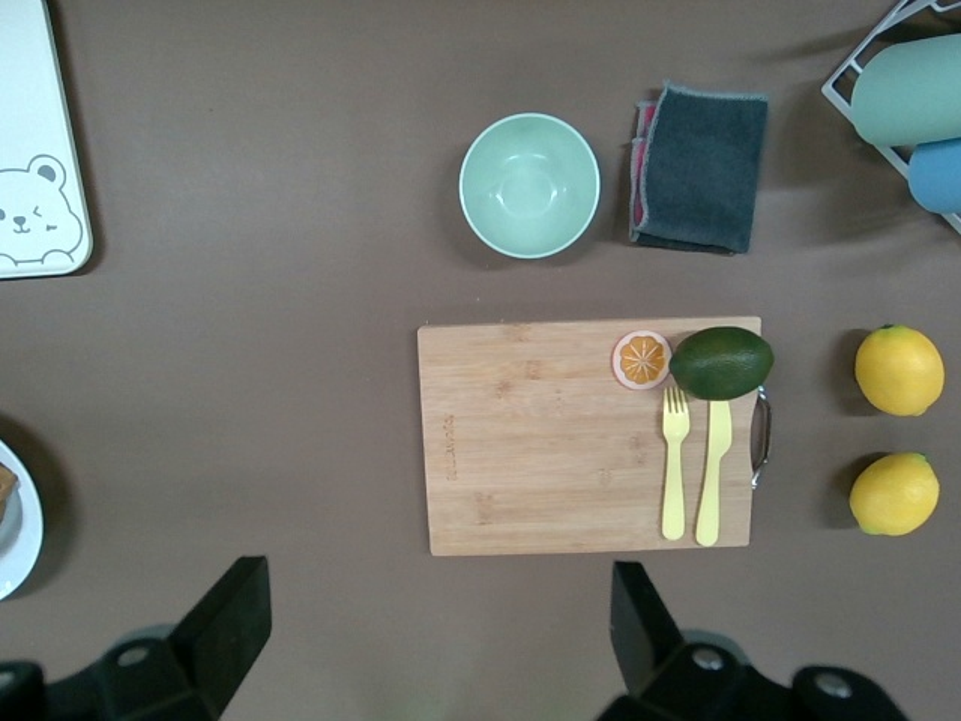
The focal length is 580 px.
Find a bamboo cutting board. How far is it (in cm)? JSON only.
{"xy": [556, 436], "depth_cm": 57.3}
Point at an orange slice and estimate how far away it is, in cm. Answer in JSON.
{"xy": [640, 361], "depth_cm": 55.4}
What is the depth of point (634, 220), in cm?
52.3
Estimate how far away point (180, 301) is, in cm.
56.8
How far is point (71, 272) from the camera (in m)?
0.564
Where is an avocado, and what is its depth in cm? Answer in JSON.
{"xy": [721, 362], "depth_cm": 49.8}
